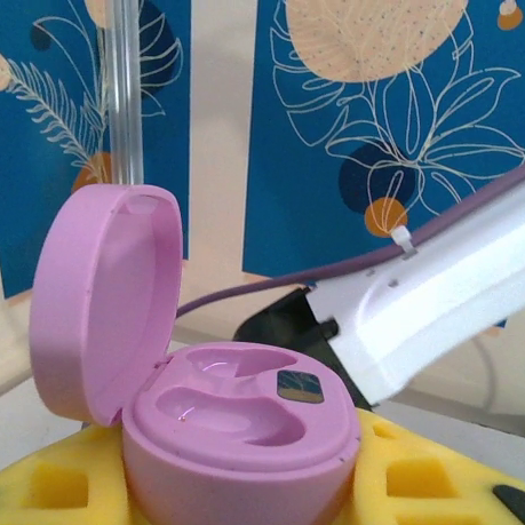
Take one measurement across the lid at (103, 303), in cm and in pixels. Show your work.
Actual size ~ 3.6 cm
Edges: (89, 420), (119, 186)
Apparent size = sqrt((119 - 89)**2 + (420 - 186)**2) = 236 px
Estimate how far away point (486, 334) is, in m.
0.655
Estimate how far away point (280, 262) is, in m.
0.767
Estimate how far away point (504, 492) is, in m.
0.060
